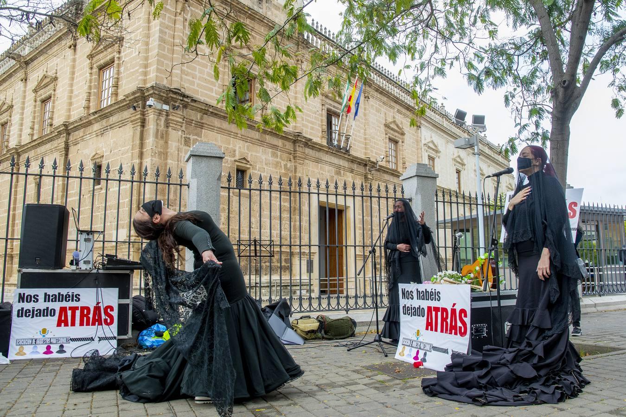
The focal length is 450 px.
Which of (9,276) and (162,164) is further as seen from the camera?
(9,276)

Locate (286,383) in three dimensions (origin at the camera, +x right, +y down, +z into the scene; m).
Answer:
(-0.24, 1.60, 4.09)

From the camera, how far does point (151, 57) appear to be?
1283 cm

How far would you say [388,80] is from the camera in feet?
71.5

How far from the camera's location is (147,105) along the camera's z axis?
12.3 meters

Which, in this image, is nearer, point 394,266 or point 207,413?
point 207,413

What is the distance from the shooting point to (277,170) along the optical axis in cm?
1568

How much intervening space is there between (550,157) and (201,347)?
5.33 meters

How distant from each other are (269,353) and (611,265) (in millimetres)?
11941

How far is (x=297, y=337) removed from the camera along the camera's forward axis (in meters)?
6.59

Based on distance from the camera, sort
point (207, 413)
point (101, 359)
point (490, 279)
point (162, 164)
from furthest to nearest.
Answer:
1. point (162, 164)
2. point (490, 279)
3. point (101, 359)
4. point (207, 413)

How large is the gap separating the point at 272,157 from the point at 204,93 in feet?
10.3

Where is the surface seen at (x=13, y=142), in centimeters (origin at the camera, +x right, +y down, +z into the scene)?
(-1251, -278, 1872)

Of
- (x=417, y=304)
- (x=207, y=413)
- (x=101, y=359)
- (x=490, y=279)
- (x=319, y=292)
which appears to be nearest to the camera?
(x=207, y=413)

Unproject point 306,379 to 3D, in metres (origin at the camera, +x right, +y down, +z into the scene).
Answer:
(-0.07, 1.67, 4.35)

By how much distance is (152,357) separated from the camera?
3.76 metres

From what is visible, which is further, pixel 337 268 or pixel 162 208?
pixel 337 268

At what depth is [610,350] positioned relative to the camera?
552 cm

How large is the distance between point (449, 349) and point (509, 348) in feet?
2.48

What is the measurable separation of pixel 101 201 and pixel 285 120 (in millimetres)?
9184

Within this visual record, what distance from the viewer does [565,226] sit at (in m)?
4.01

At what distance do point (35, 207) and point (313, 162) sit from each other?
12147mm

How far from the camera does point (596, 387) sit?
3.82m
